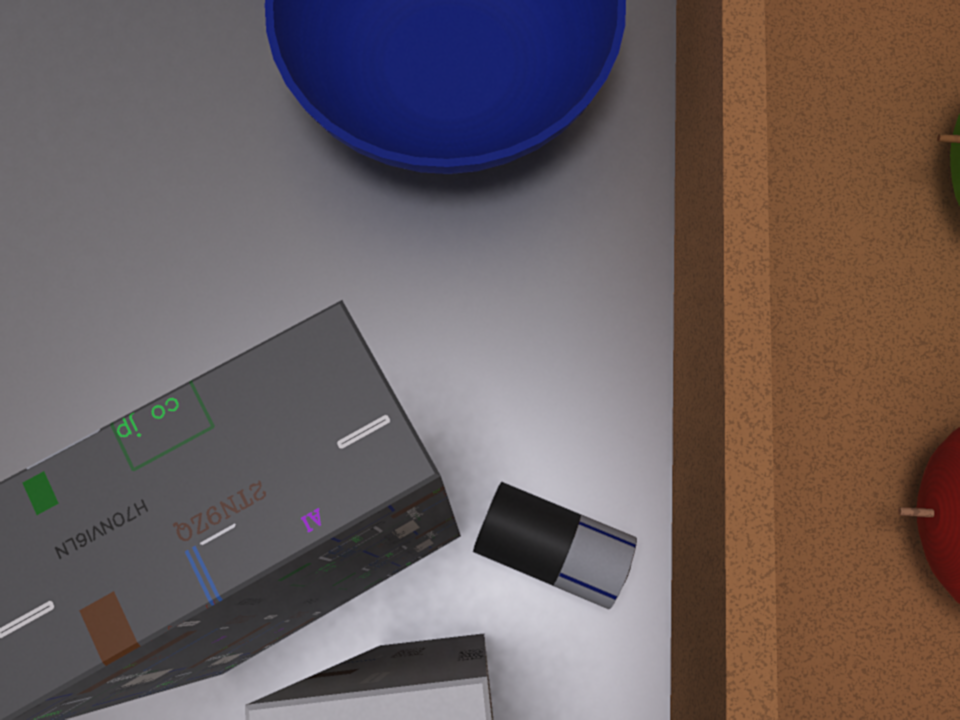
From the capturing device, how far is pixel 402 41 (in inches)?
14.75

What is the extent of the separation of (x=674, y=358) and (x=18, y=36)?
11.62 inches

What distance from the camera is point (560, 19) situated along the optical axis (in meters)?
0.367

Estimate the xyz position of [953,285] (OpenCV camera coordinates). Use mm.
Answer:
(178, -28, 348)

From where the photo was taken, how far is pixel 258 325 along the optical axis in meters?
0.349

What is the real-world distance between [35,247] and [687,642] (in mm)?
279

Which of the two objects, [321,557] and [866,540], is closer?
[321,557]

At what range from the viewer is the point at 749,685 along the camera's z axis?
0.802ft

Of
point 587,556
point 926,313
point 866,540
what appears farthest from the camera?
point 926,313

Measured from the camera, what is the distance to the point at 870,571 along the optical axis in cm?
32.2

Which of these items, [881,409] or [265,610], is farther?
[881,409]

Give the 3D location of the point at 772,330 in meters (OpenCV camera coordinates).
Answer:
(0.108, -0.011, 0.344)

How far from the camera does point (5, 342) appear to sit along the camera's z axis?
348 mm

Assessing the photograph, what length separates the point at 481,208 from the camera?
14.20 inches

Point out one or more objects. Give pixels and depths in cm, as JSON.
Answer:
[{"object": "box", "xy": [211, 524], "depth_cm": 16.5}]

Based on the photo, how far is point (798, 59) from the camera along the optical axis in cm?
37.2

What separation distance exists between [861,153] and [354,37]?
205 mm

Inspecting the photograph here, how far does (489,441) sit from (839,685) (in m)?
0.145
